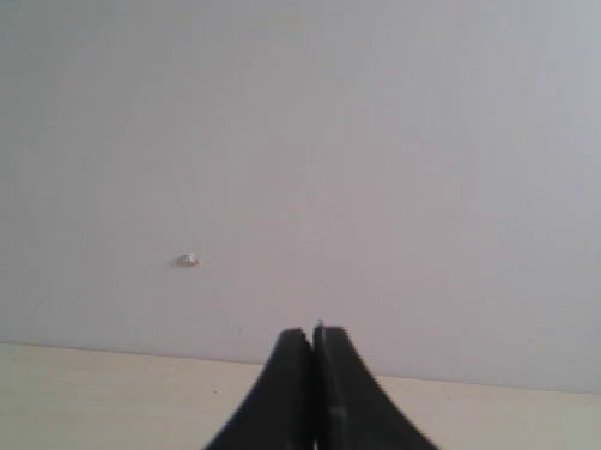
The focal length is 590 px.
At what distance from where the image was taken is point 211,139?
0.652 meters

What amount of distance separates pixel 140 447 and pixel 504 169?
1.835ft

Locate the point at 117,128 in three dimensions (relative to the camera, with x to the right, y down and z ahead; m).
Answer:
(-0.191, -0.101, 0.620)

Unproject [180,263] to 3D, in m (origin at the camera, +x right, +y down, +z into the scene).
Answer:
(-0.140, 0.045, 0.688)

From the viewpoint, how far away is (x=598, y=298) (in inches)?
36.07

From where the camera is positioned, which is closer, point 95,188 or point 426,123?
point 95,188

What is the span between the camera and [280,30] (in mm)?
639

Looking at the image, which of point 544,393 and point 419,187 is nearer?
point 419,187

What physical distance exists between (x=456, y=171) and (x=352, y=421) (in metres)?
0.722

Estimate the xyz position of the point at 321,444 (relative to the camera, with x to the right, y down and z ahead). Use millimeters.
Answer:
(3, 36, 98)

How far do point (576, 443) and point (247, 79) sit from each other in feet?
2.042

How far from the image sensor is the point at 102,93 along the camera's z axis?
60.4 cm

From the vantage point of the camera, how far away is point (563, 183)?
0.827 m

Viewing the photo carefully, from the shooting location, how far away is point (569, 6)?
2.448ft

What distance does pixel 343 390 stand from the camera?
0.090 metres

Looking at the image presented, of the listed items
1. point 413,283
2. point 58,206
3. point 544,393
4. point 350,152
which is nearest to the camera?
point 58,206

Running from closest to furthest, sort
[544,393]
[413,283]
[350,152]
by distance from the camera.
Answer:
[350,152] → [413,283] → [544,393]

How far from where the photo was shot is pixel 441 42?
2.320 ft

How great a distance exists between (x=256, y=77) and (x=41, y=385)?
0.387m

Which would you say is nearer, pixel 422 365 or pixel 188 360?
pixel 188 360

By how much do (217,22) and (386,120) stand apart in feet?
0.756

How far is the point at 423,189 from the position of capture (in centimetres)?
76.0

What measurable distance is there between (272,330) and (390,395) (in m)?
0.151
